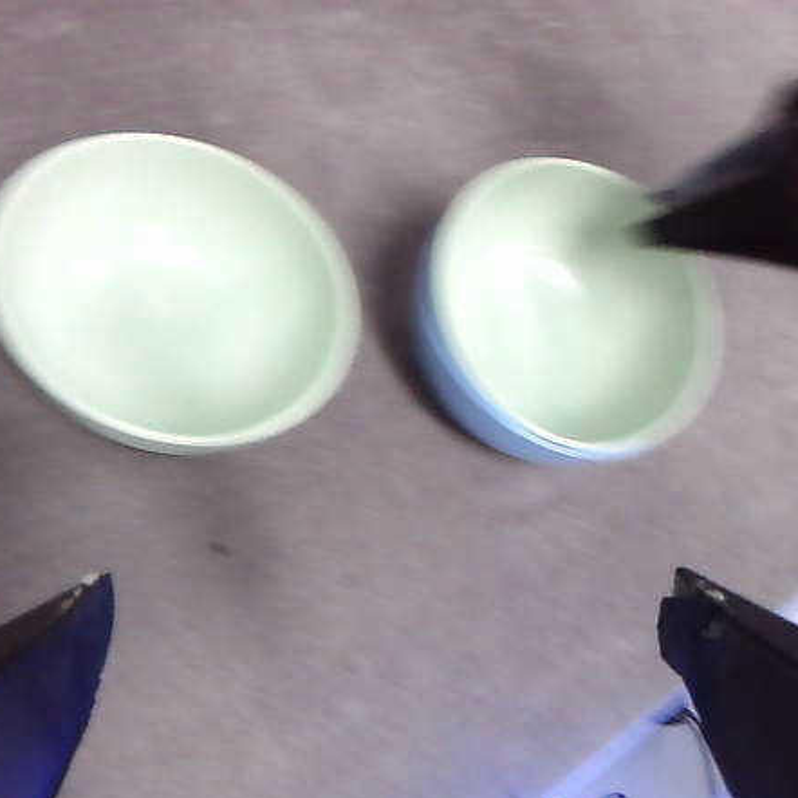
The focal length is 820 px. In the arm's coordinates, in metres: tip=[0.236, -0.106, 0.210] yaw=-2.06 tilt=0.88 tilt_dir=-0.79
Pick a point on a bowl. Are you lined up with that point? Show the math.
Bowl: pixel (168, 289)
Spot straight below the gripper: (207, 743)
Gap right in the image ≈ -0.038 m
Gap up in the image ≈ 0.190 m
Image right, in the arm's axes = (cos(yaw), sin(yaw)) = (cos(-2.06), sin(-2.06)) = (-0.470, -0.883)
Image up, in the arm's axes = (-sin(yaw), cos(yaw)) = (0.883, -0.470)
Move = gap right × image right + gap up × image up = -0.038 × (-0.470, -0.883) + 0.190 × (0.883, -0.470) = (0.186, -0.056) m
New position = tip + move = (0.236, -0.106) + (0.186, -0.056) = (0.422, -0.162) m
Distance to move = √(0.186² + (-0.056)²) = 0.194 m
Lined up (within 0.02 m)? 0.194 ≥ 0.02, so no
